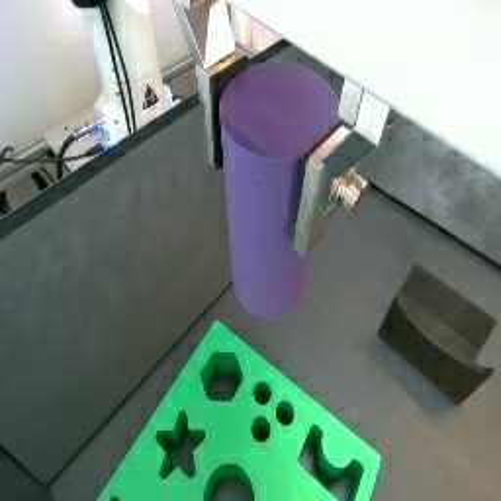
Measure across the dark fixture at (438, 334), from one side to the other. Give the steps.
True span ≈ 11.1 cm
Opposite edges: (413, 364), (467, 302)
Span in pixels = √((467 - 413)² + (364 - 302)²) = 82 px
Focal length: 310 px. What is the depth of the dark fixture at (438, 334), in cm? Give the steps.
Distance from the camera = focal length · true span / span in pixels = 310 · 11.1 / 82 = 42.0 cm
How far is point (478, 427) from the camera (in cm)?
38.9
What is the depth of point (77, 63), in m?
0.80
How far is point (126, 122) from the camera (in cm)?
57.9
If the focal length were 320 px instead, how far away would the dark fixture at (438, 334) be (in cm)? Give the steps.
Distance from the camera = focal length · true span / span in pixels = 320 · 11.1 / 82 = 43.3 cm
